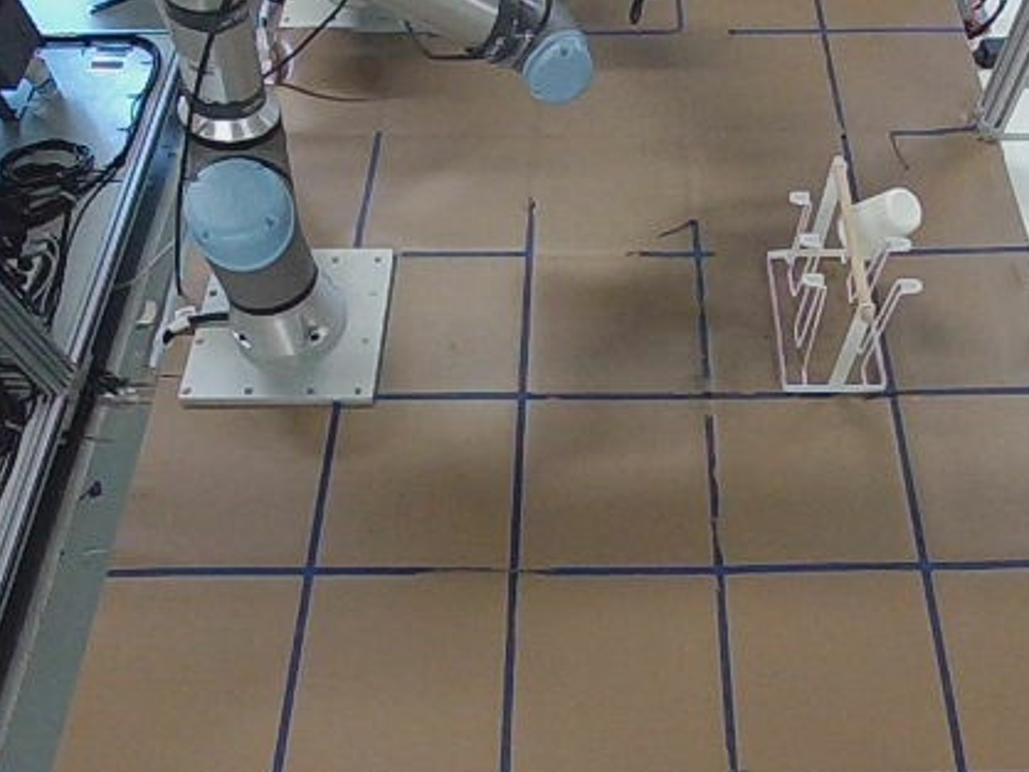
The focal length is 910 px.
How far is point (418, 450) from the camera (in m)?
1.146
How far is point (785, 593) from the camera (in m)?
1.046
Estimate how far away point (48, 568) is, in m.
1.946
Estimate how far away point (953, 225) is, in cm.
131.1
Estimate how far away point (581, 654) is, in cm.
101.6
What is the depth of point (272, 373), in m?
1.187
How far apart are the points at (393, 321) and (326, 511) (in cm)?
28.5
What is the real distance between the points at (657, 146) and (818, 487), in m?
0.613
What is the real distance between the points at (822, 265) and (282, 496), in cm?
79.0
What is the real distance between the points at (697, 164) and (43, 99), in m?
1.999
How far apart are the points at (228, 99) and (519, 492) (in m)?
0.558
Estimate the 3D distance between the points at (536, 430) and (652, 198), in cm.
42.8
